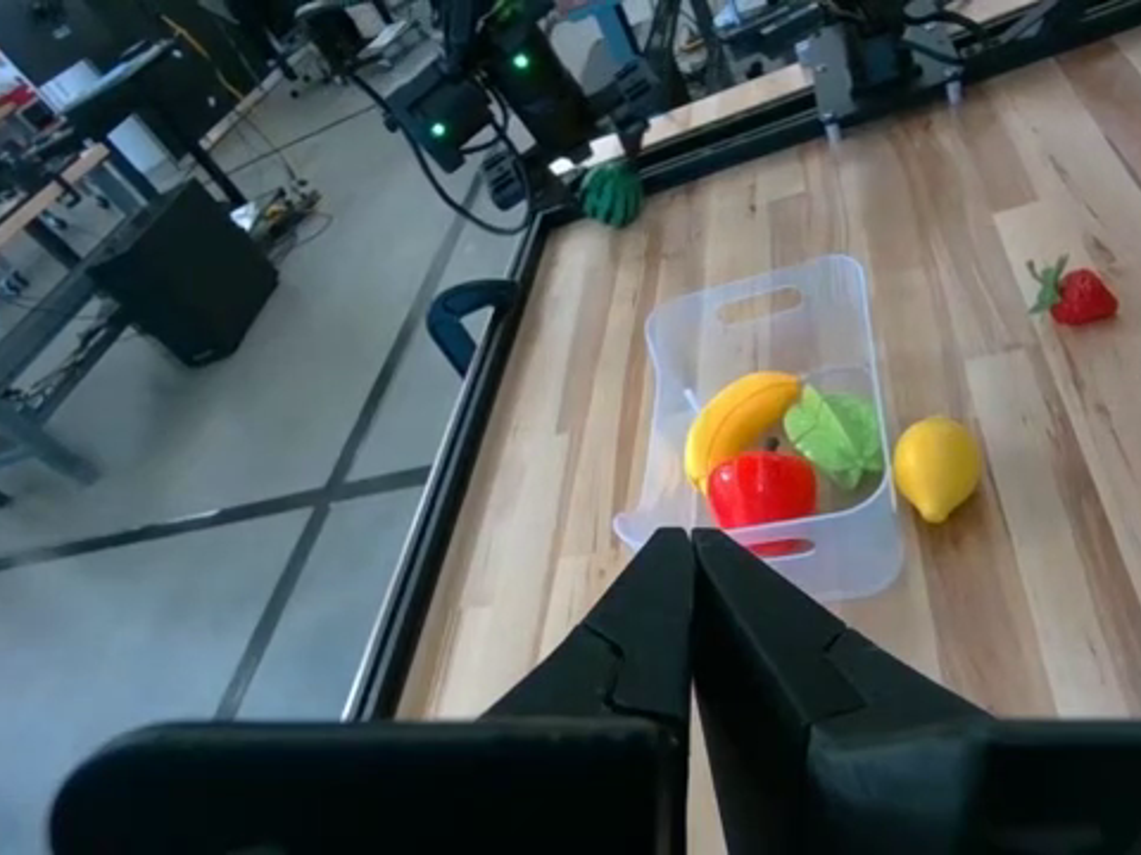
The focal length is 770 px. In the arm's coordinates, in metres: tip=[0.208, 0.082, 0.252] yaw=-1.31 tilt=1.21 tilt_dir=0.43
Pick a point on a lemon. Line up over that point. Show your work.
Lemon: at (940, 466)
Spot straight below the gripper: below the image
Gap right in the image ≈ 0.054 m
Gap up in the image ≈ 0.210 m
Image right, in the arm's axes = (cos(yaw), sin(yaw)) = (cos(-1.31), sin(-1.31)) = (0.258, -0.966)
Image up, in the arm's axes = (-sin(yaw), cos(yaw)) = (0.966, 0.258)
Move = gap right × image right + gap up × image up = 0.054 × (0.258, -0.966) + 0.210 × (0.966, 0.258) = (0.217, 0.002) m
Target = tip + move = (0.208, 0.082) + (0.217, 0.002) = (0.425, 0.084) m
Distance to move = √(0.217² + 0.002²) = 0.217 m
Already lined up (within 0.02 m)? 0.217 ≥ 0.02, so no
